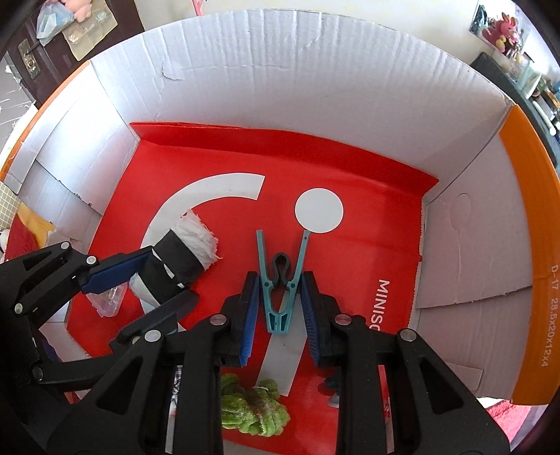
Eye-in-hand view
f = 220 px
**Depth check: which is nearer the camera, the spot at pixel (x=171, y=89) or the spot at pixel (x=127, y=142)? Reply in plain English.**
The nearer one is the spot at pixel (x=171, y=89).

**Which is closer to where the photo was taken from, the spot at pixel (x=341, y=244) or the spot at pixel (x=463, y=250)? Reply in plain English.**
Pretty sure it's the spot at pixel (x=463, y=250).

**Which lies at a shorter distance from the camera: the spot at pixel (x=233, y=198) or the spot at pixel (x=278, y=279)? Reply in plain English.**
I'd say the spot at pixel (x=278, y=279).

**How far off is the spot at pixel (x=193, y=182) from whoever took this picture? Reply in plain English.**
The camera is 15 cm from the spot at pixel (x=193, y=182).

